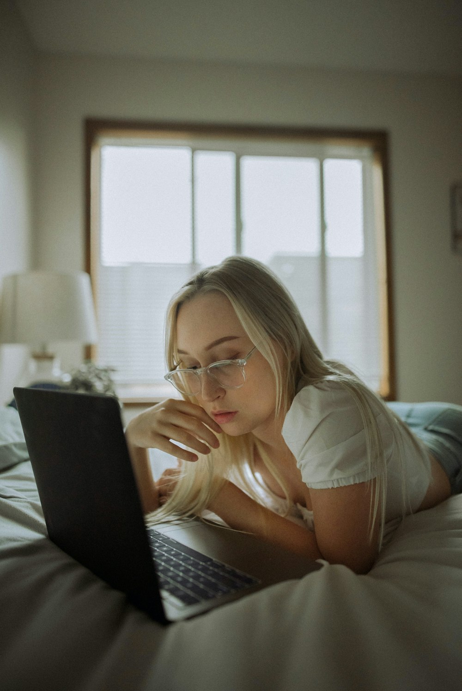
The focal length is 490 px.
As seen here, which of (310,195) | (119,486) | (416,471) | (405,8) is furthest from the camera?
(310,195)

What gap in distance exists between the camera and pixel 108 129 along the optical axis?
3.20 metres

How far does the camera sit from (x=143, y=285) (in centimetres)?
328

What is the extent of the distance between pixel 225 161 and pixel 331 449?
2.99m

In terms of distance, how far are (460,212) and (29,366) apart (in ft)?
10.2

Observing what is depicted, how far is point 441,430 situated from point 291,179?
8.38 ft

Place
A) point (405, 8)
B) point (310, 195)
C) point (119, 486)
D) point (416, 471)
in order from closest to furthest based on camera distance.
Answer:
1. point (119, 486)
2. point (416, 471)
3. point (405, 8)
4. point (310, 195)

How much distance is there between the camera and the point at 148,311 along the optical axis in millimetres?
3285

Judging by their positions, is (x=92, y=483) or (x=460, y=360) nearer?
(x=92, y=483)

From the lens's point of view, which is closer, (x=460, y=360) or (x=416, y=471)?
(x=416, y=471)

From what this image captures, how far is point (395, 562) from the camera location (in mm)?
682

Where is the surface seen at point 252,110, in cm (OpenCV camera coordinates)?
(14, -161, 333)

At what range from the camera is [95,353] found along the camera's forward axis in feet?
10.5

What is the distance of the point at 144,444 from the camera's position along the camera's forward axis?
89 cm

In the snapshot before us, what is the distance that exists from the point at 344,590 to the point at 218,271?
24.5 inches

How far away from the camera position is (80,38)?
9.91 feet

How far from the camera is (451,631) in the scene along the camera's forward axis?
0.48 m

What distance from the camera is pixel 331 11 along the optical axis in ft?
9.21

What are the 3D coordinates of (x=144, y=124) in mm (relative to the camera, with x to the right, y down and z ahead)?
(-568, -1459, 3221)

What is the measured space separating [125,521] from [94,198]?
3.07 meters

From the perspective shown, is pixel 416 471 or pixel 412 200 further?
pixel 412 200

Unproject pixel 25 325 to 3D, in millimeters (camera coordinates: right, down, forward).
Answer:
(-967, -92, 2297)

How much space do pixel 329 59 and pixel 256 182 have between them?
0.93 metres
